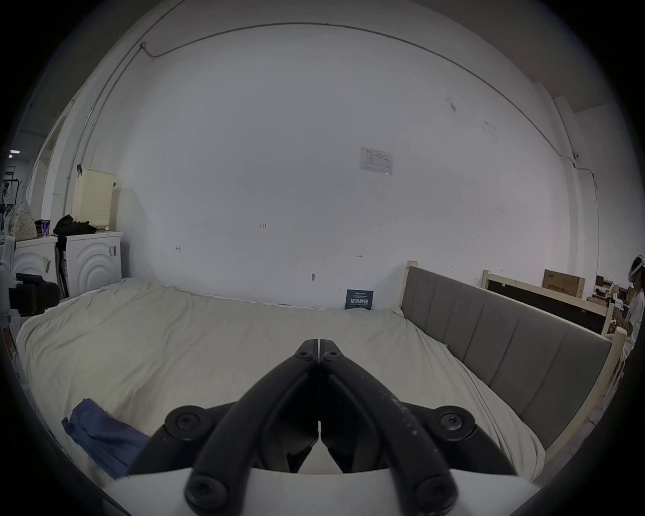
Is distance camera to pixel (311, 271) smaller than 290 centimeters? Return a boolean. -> true
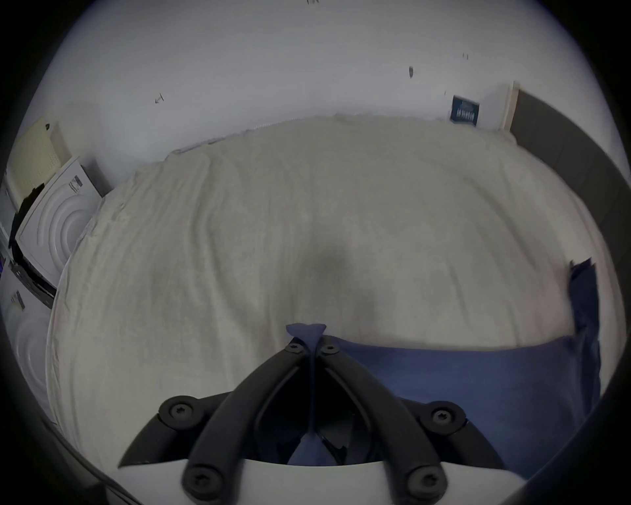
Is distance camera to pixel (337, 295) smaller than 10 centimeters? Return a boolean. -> false
